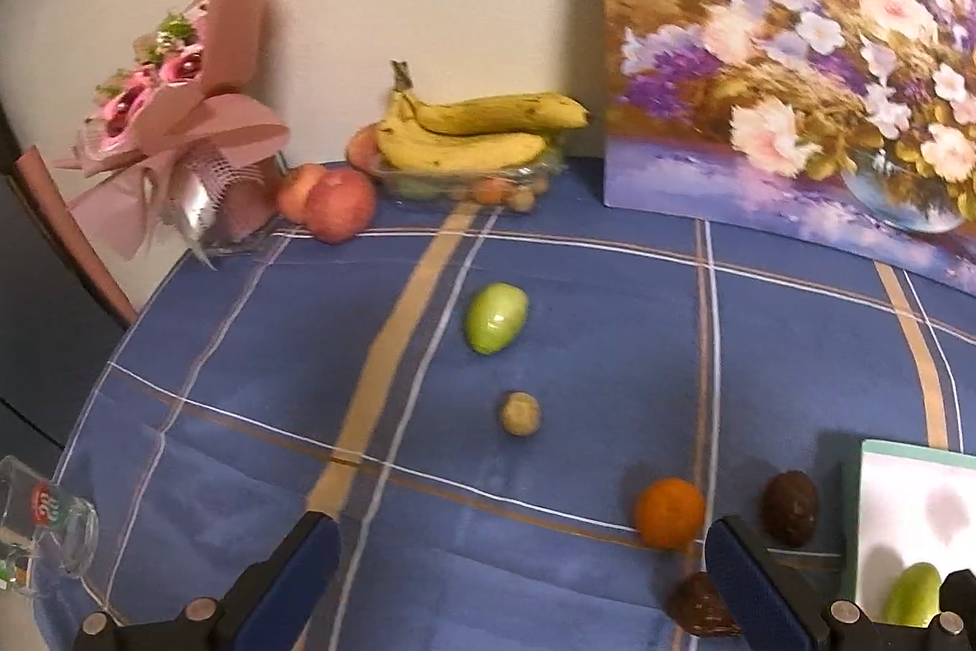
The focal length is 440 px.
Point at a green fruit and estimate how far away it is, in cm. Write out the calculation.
Location: (497, 312)
Edge pixels: (477, 352), (511, 285)
Size in pixels = sqrt((511 - 477)^2 + (352 - 285)^2) = 75 px
True size ≈ 5.1 cm
Distance = focal length * true size / size in pixels = 440 * 5.1 / 75 = 29.9 cm
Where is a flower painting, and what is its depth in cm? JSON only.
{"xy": [824, 70], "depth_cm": 22.4}
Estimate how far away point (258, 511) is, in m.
0.25
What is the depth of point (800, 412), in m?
0.25
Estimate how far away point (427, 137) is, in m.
0.38
